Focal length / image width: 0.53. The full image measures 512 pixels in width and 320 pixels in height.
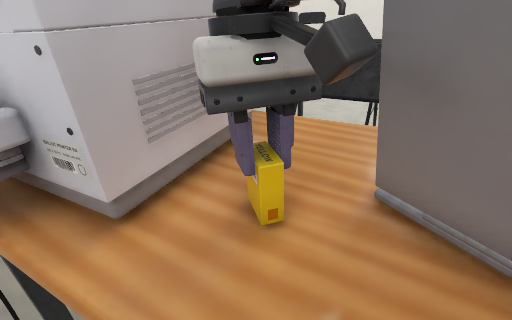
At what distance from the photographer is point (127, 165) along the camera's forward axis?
0.884ft

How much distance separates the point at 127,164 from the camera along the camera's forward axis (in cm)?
26.9

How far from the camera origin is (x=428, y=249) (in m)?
0.24

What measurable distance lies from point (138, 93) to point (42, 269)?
0.17m

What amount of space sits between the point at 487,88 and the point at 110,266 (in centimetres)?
30.3

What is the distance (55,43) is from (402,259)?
0.31 m

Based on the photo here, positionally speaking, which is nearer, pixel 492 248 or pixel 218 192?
pixel 492 248

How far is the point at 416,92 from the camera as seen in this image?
207 mm

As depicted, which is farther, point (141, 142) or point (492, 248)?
point (141, 142)

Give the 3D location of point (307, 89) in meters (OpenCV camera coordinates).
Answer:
(0.041, -0.057, 0.224)

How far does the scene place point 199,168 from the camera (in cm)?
37.8

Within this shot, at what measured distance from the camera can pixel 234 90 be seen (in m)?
0.21

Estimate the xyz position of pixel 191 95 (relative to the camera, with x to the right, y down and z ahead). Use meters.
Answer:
(-0.077, -0.077, 0.333)

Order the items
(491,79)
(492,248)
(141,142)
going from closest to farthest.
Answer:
(491,79)
(492,248)
(141,142)

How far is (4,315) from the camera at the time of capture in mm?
983

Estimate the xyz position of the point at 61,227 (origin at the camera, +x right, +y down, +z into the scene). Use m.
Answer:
(-0.199, 0.069, 0.285)

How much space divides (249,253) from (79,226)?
18.0 centimetres

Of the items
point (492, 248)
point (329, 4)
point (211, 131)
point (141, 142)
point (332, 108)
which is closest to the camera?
point (492, 248)

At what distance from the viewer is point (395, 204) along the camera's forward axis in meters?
0.28

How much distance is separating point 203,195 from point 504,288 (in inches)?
10.80

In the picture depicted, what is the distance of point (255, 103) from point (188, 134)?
0.15 metres

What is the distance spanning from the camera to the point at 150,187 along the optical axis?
0.31 m

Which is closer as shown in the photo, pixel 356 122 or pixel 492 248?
pixel 492 248
